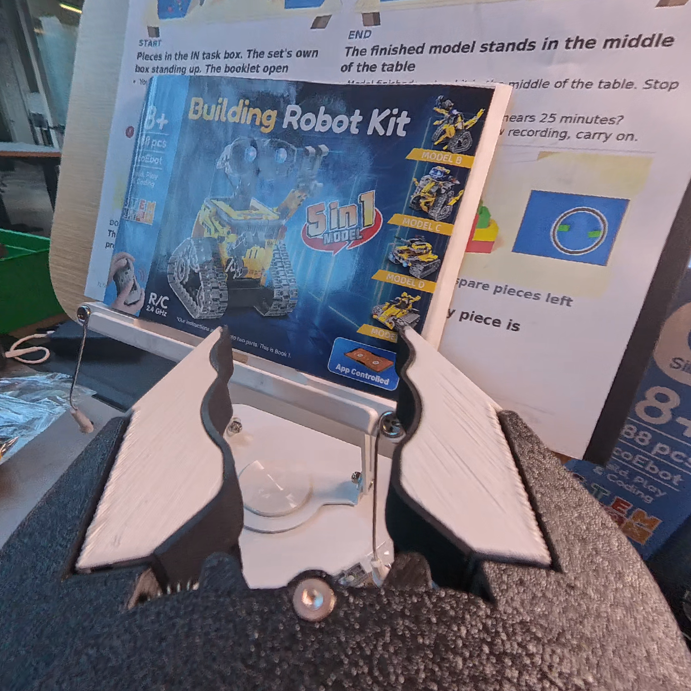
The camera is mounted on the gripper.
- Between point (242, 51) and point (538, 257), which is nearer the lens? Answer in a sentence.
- I'd say point (538, 257).
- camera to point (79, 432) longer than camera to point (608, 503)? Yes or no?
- yes
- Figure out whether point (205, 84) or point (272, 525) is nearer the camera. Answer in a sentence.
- It's point (205, 84).
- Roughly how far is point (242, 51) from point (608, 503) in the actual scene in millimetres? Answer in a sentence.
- I get 329 mm.
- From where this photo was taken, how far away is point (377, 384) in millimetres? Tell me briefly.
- Looks like 158 mm.
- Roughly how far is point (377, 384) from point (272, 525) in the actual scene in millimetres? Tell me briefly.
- Around 178 mm.
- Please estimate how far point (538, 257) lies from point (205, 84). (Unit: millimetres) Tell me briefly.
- Estimated: 180 mm.
